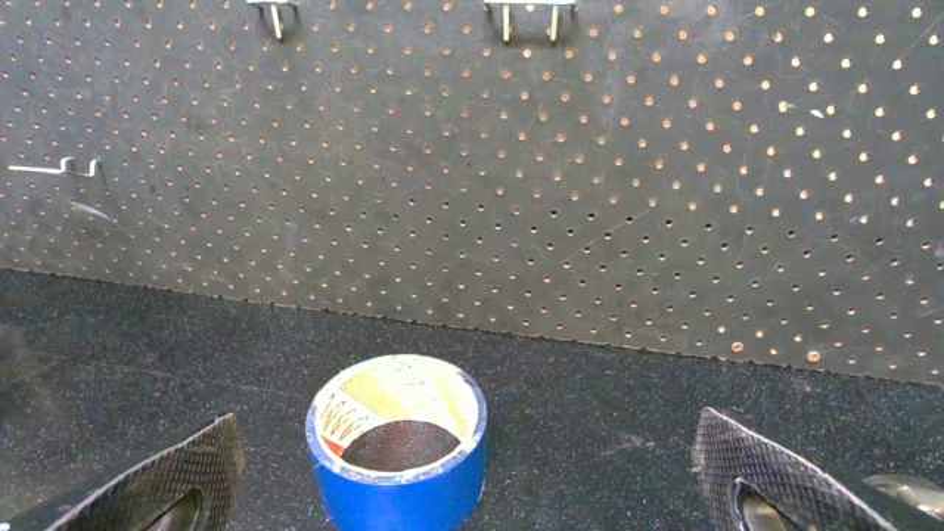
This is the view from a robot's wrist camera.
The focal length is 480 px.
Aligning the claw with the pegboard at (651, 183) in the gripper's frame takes 5 inches right and 1 inch down.
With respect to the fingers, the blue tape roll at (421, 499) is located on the left.
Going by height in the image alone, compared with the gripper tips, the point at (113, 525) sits lower.
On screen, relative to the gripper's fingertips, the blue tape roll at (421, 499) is lower.
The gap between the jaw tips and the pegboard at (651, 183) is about 10 inches.
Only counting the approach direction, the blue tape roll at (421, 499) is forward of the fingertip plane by 3 inches.
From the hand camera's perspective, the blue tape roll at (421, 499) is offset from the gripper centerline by 5 inches down.
